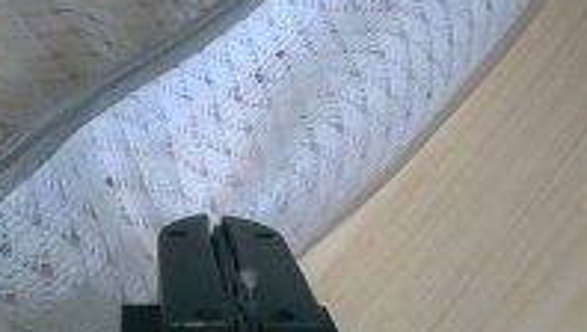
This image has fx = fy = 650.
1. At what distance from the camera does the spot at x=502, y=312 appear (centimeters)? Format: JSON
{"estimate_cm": 13.1}
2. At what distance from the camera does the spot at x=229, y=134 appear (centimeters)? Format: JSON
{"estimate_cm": 11.3}
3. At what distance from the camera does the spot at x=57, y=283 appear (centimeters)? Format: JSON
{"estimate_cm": 9.0}
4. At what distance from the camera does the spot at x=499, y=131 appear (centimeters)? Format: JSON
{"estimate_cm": 15.6}
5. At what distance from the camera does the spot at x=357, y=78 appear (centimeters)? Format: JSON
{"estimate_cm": 14.1}
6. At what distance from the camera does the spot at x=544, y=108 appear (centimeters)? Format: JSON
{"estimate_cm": 16.3}
